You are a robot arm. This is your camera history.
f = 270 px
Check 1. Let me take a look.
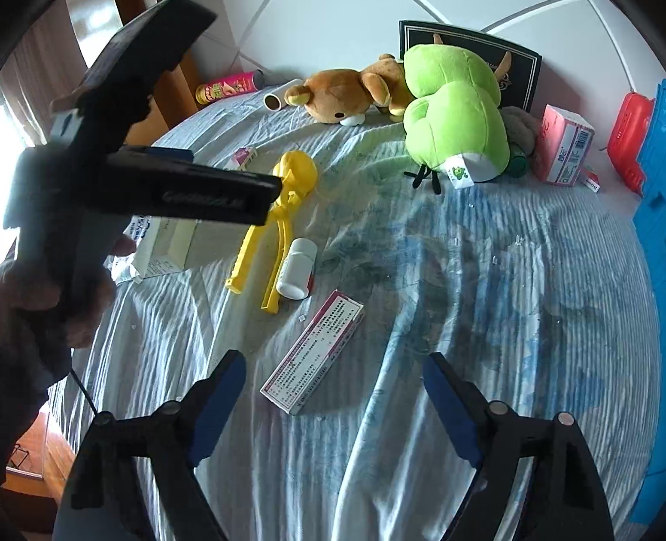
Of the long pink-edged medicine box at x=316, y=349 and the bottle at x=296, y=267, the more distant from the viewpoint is the bottle.
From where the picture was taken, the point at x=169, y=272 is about 0.266 metres away.
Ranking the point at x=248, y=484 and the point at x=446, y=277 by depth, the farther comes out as the point at x=446, y=277.
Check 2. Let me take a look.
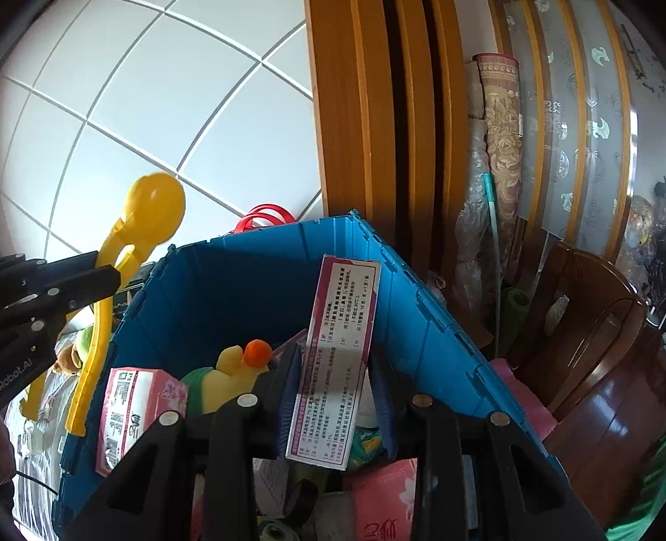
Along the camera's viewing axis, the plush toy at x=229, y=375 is 0.271 metres out.
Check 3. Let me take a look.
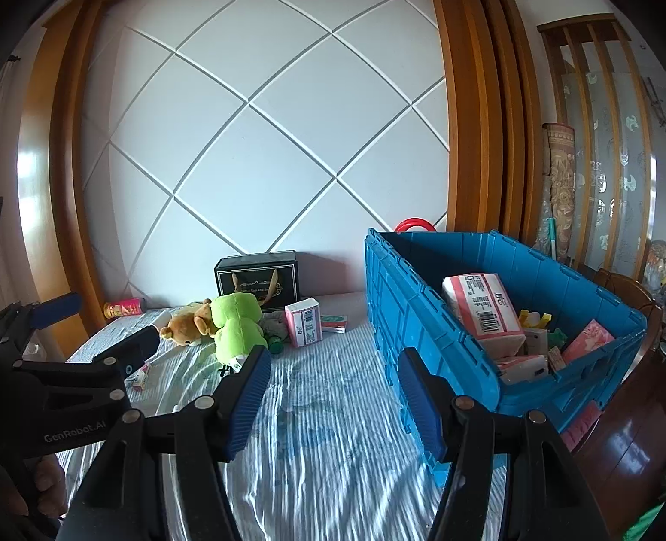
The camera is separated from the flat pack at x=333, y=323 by 0.794 metres.
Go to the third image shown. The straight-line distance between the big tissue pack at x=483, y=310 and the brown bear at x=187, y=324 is 0.717 metres.
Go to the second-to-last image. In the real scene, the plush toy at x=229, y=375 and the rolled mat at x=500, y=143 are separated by 1.081 metres, point to point.
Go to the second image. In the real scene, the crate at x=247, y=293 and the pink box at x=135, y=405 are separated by 0.421 metres, point to point.
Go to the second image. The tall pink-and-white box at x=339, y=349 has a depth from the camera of 0.115 metres.
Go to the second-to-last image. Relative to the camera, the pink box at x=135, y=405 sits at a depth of 0.155 metres.
